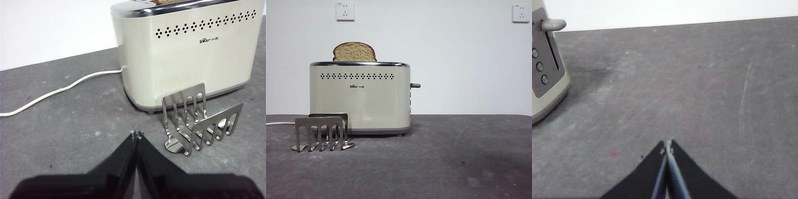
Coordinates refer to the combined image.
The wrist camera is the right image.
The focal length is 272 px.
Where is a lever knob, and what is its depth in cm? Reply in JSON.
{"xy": [554, 25], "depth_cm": 38.3}
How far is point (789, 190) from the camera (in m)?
0.263
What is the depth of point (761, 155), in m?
0.306
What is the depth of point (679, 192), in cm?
9.5
